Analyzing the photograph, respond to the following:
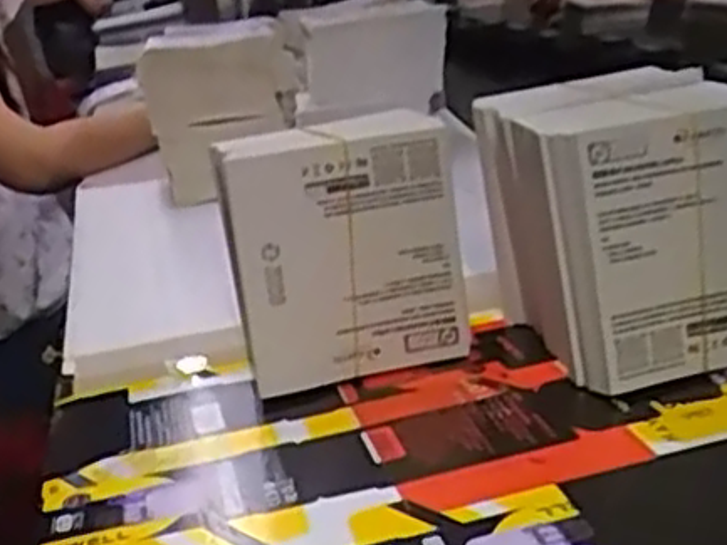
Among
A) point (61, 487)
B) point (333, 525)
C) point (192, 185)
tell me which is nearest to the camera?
point (333, 525)

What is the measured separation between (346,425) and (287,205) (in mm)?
114

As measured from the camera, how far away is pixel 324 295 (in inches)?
20.86

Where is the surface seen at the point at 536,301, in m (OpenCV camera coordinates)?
(0.111, 0.018, 0.665)

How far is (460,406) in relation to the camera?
1.655 ft

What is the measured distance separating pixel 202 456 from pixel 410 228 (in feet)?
0.511

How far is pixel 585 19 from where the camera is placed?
1.973 meters

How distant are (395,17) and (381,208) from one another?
0.561m

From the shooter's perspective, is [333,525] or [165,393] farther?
[165,393]

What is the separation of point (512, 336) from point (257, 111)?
45.8cm

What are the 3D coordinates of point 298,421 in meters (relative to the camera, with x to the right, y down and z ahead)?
(-0.032, 0.073, 0.506)

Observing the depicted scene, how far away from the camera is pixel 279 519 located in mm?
424

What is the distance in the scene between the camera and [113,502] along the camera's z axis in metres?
0.451

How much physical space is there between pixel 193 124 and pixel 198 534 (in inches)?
24.38

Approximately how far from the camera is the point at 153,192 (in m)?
1.066

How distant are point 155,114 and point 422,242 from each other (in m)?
0.509

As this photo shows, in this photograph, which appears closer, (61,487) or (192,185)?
(61,487)

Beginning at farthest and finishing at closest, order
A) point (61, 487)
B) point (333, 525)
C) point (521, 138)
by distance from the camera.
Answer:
point (521, 138) > point (61, 487) > point (333, 525)

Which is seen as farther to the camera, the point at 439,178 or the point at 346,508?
the point at 439,178

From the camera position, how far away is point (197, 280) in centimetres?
100.9

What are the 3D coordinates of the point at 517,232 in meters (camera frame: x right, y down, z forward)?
(0.093, -0.024, 0.629)

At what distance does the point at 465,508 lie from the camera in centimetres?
41.2

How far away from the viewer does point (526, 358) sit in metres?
0.545
